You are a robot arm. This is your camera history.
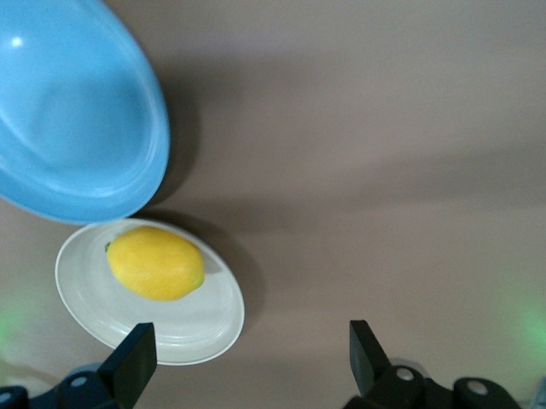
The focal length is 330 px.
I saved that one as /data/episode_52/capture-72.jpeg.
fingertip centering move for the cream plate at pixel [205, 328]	7 centimeters left / 11 centimeters down
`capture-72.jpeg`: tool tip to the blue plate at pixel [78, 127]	22 centimeters
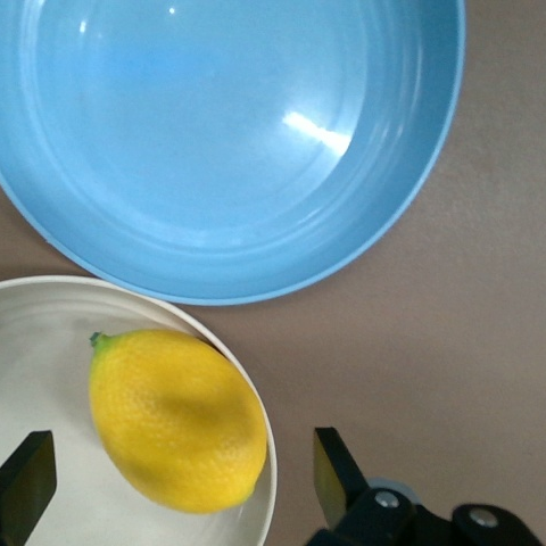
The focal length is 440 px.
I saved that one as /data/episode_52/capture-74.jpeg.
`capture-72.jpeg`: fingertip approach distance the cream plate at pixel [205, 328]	21 centimeters
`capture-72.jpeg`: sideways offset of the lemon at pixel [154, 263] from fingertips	9 centimeters left
